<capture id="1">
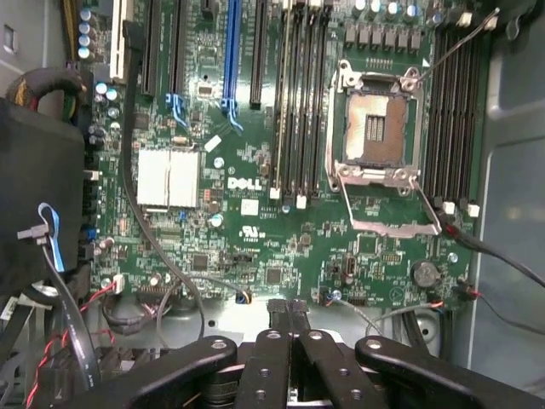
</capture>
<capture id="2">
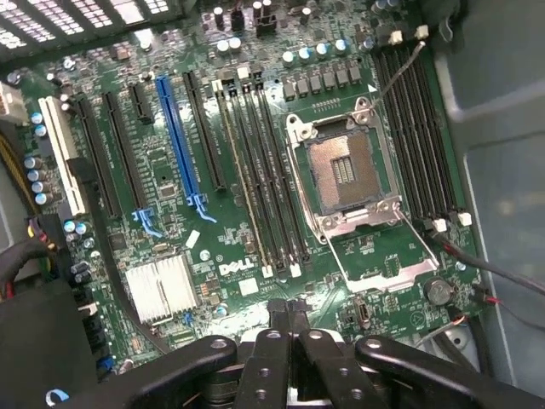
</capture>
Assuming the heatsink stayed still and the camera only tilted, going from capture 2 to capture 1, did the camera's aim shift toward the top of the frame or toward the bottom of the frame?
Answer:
Toward the bottom of the frame.
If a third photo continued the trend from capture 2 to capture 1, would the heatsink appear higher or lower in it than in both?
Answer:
Higher.
